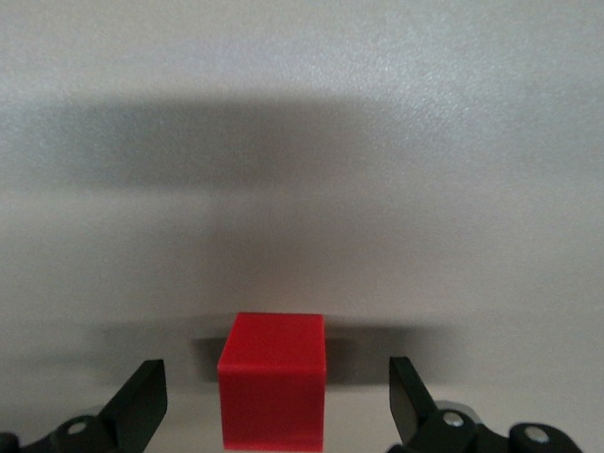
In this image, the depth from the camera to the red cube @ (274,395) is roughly 127 mm.
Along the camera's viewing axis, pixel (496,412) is 163 mm out.
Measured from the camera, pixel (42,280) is 150 mm away.
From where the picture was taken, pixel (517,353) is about 155 mm away.
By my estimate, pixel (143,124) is 132 mm from the camera.
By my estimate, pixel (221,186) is 138 mm from the camera.
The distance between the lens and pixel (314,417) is 129 mm.
